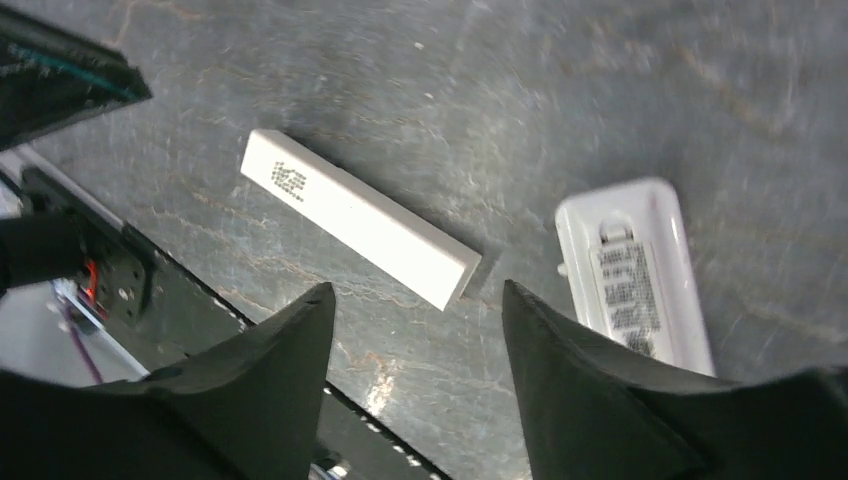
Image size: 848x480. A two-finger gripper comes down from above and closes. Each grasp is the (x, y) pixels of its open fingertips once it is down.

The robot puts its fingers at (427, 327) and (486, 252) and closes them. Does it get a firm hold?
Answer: No

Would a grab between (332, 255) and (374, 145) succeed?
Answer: Yes

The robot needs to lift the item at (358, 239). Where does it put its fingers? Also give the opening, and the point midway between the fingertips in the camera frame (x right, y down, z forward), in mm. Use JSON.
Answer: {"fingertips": [[338, 261], [382, 148]], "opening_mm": 75, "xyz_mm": [-36, -19, 250]}

